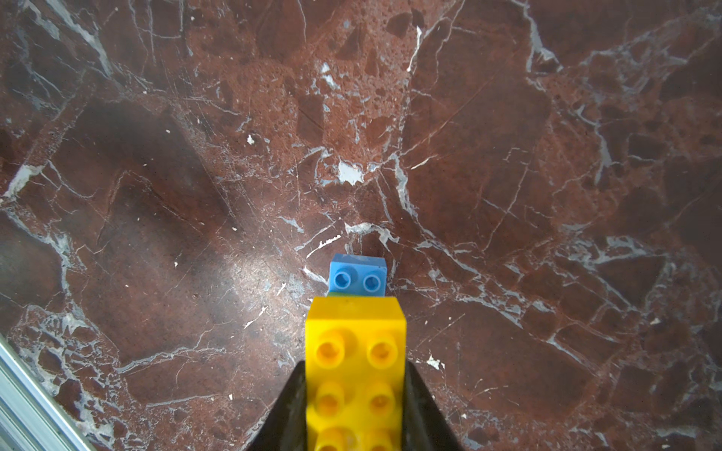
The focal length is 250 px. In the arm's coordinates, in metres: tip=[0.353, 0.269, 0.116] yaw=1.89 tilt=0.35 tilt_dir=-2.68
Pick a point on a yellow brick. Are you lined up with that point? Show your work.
Yellow brick: at (354, 327)
Going straight down, the gripper lands at: (354, 372)
Gap right in the picture ≈ 0.000 m
Gap up in the picture ≈ 0.023 m
Picture right, in the arm's axes = (cos(yaw), sin(yaw)) = (cos(1.89), sin(1.89)) = (-0.314, 0.949)
Picture up, in the arm's axes = (-sin(yaw), cos(yaw)) = (-0.949, -0.314)
Move = gap right × picture right + gap up × picture up = 0.000 × (-0.314, 0.949) + 0.023 × (-0.949, -0.314) = (-0.022, -0.007) m
New position = tip + move = (0.353, 0.269) + (-0.022, -0.007) = (0.331, 0.262) m
Length of the move = √((-0.022)² + (-0.007)²) = 0.023 m
Lined up (within 0.02 m)? 0.023 ≥ 0.02, so no
